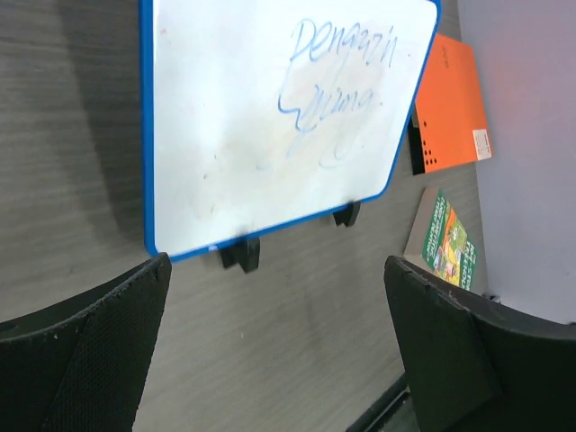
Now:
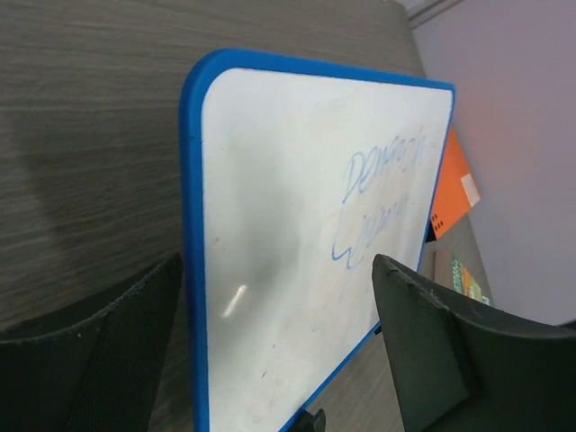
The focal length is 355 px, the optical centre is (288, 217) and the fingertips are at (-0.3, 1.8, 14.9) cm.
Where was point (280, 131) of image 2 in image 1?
out of view
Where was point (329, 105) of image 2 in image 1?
out of view
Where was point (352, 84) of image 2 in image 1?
out of view
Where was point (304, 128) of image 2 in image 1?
out of view
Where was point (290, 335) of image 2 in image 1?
[232, 157]
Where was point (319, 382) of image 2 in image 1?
[266, 223]
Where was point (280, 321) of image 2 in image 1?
[221, 140]
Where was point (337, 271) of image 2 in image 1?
[284, 124]
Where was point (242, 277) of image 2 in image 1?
[180, 74]
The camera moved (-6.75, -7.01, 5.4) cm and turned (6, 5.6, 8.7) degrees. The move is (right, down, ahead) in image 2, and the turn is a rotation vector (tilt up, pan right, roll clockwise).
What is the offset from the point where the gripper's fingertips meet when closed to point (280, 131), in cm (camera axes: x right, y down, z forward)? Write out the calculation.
In image 1: out of view, so can't triangulate
Depth ≈ 14.2 cm
Right of the camera = (x - centre x) × depth / focal length = (280 - 288) × 14.2 / 355 = -0.3 cm
Down from the camera = (y - centre y) × depth / focal length = (131 - 217) × 14.2 / 355 = -3.4 cm
Offset = (right, down, depth) - fingertips = (-0.3, -3.4, 14.2) - (-0.3, 1.8, 14.9) = (0.0, -5.2, -0.7) cm
Between the fingers? no
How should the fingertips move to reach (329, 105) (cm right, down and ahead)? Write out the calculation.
In image 1: out of view, so can't triangulate
Depth ≈ 16.7 cm
Right of the camera = (x - centre x) × depth / focal length = (329 - 288) × 16.7 / 355 = 1.9 cm
Down from the camera = (y - centre y) × depth / focal length = (105 - 217) × 16.7 / 355 = -5.3 cm
Offset = (right, down, depth) - fingertips = (1.9, -5.3, 16.7) - (-0.3, 1.8, 14.9) = (2.2, -7.1, 1.8) cm
Between the fingers? no
